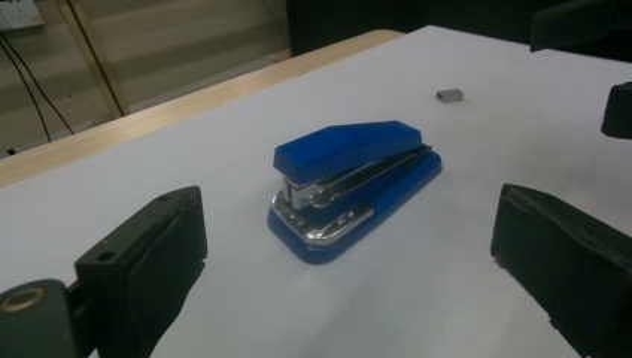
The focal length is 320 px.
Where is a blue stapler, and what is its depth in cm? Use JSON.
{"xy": [330, 203], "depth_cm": 19.3}
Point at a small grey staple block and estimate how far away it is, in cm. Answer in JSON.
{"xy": [449, 96], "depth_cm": 32.8}
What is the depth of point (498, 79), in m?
0.37
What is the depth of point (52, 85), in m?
1.10
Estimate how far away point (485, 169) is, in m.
0.25
